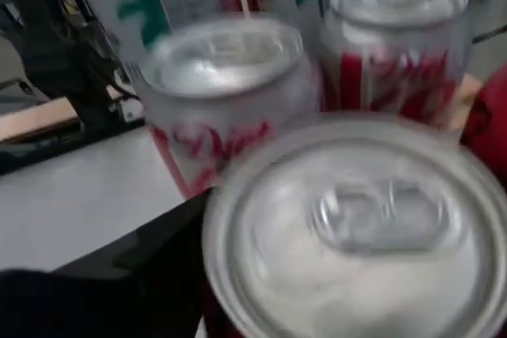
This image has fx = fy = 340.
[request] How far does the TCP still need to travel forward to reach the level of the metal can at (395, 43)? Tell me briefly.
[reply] Roughly 1.2 in ahead of the tips.
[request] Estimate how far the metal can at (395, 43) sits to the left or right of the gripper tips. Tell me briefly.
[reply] Around 0.9 in to the right.
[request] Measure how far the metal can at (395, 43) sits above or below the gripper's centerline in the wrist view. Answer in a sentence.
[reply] Move 1.9 in up.
